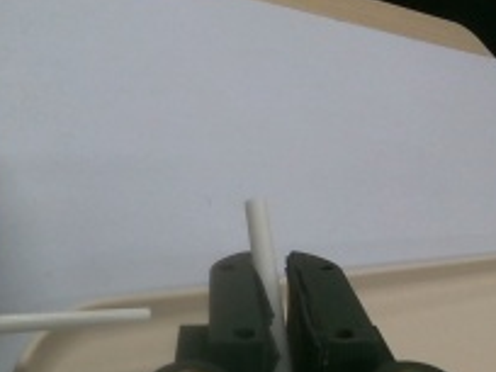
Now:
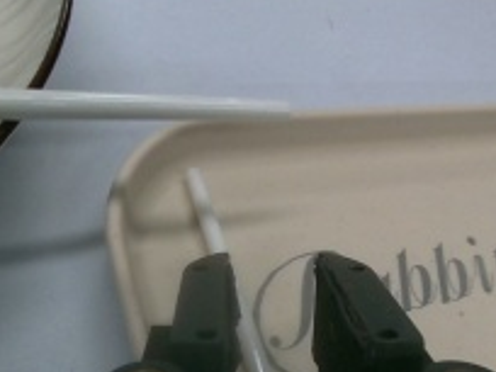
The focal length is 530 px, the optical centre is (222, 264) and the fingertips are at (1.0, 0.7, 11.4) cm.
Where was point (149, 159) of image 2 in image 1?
[48, 342]
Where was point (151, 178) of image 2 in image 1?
[50, 353]
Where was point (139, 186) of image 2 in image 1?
[39, 362]
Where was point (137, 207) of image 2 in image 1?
out of view
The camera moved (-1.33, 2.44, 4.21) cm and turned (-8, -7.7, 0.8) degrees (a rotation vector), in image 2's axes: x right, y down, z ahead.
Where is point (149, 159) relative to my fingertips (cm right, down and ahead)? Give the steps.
Match in image 1: (48, 342)
Lens distortion: small
With the camera's turn undone = (48, 342) rotated by (8, 7.7, -0.8) degrees = (126, 268)
Disparity in y = 268 - 159 = 109 px
Pixels from centre = 268 - 264 = 4 px
Depth = (focal length * move down - pixels from centre * move ahead) / disparity = (530 * 2.44 - 4 * 4.21) / 109 = (1293.2 - 16.84) / 109 = 1276.36 / 109 = 11.7 cm
Right of the camera = (x - centre x) * depth / focal length = (149 - 222) * 11.7 / 530 = -1.6 cm
Down from the camera = (y - centre y) * depth / focal length = (159 - 264) * 11.7 / 530 = -2.3 cm
From the fingertips = (right, down, depth) - fingertips = (-1.6, -2.3, 11.7) - (1.0, 0.7, 11.4) = (-2.6, -3.0, 0.3) cm
Would the fingertips close on that exact spot? no
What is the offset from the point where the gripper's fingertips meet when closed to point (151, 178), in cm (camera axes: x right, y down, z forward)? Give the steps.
Match in image 1: (50, 353)
Lens distortion: small
With the camera's turn undone = (50, 353) rotated by (8, 7.7, -0.8) degrees = (128, 278)
Disparity in y = 278 - 178 = 100 px
Pixels from centre = 278 - 264 = 14 px
Depth = (focal length * move down - pixels from centre * move ahead) / disparity = (530 * 2.44 - 14 * 4.21) / 100 = (1293.2 - 58.94) / 100 = 1234.26 / 100 = 12.3 cm
Right of the camera = (x - centre x) * depth / focal length = (151 - 222) * 12.3 / 530 = -1.6 cm
Down from the camera = (y - centre y) * depth / focal length = (178 - 264) * 12.3 / 530 = -2.0 cm
From the fingertips = (right, down, depth) - fingertips = (-1.6, -2.0, 12.3) - (1.0, 0.7, 11.4) = (-2.6, -2.7, 0.9) cm
Would the fingertips close on that exact spot? no
